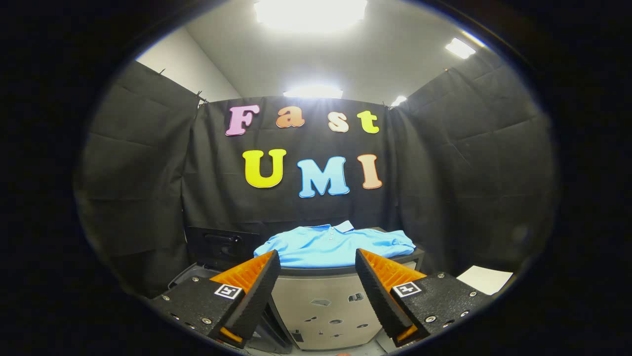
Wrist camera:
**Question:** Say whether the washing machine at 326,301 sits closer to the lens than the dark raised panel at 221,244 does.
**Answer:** yes

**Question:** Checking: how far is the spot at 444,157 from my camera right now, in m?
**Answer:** Looks like 0.757 meters.

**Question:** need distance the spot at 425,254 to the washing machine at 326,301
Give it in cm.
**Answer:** Straight line: 87.4 centimeters.

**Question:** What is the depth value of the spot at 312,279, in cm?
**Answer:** The depth is 28.9 centimeters.

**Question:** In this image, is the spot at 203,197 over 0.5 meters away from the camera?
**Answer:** yes

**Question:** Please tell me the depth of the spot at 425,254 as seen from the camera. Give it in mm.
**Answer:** About 805 millimeters from the camera.

